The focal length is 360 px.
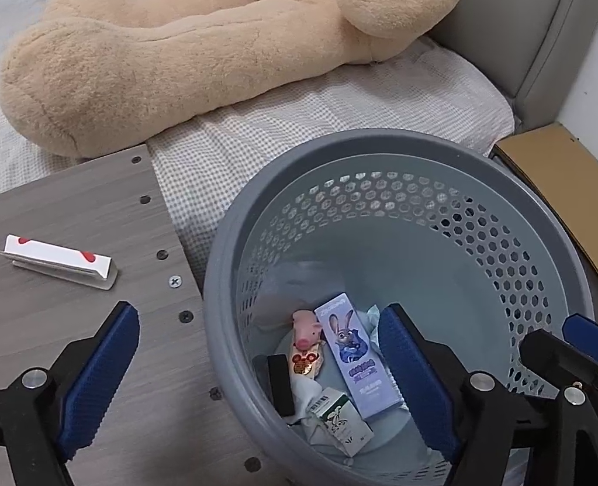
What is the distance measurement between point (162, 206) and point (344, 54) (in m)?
0.423

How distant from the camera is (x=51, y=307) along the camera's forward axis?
0.181m

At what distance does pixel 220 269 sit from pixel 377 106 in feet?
1.489

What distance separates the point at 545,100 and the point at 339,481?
2.851 ft

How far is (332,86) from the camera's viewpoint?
1.805ft

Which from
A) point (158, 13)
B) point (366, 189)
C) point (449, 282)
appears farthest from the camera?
point (158, 13)

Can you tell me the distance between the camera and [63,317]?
0.179m

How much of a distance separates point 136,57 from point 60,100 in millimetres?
105

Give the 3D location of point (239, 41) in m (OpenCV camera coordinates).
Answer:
(-0.073, -0.262, 0.412)

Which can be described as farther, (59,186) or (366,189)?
(366,189)

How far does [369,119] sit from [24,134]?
470mm

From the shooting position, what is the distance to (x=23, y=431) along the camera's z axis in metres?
0.050

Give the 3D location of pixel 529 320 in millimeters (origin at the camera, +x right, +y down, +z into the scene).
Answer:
(193, 68, 249)

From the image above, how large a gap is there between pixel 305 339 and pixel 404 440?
0.564 feet

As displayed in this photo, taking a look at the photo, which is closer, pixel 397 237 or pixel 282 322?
pixel 397 237

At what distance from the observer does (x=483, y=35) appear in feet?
2.089

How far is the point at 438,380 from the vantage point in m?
0.081

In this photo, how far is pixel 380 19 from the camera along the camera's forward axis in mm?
405

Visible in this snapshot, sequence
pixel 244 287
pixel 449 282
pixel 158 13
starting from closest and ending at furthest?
1. pixel 244 287
2. pixel 449 282
3. pixel 158 13

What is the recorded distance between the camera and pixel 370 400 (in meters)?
0.341

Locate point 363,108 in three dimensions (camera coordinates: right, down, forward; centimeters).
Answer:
(10.5, -20.8, 53.0)

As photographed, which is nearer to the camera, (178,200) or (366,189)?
(366,189)

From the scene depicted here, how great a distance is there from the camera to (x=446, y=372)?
8.4 cm
